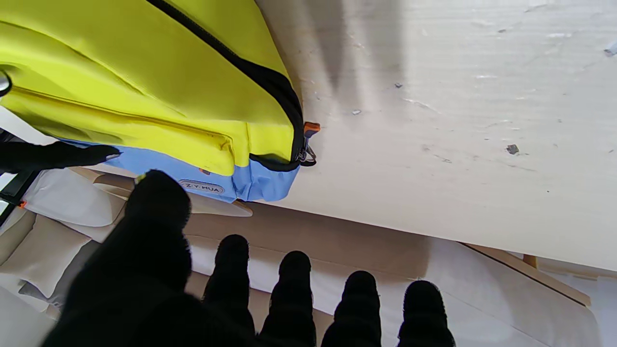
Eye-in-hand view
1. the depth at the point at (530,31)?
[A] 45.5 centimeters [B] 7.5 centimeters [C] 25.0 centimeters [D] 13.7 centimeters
D
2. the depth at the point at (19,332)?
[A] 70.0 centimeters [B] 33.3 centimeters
A
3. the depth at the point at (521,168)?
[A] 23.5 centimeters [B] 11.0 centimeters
A
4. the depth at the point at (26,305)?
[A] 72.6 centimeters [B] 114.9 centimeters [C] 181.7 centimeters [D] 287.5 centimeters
A
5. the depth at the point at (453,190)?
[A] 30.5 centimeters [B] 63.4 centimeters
A
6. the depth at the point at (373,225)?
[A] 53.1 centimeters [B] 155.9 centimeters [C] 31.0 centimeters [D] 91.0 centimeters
A
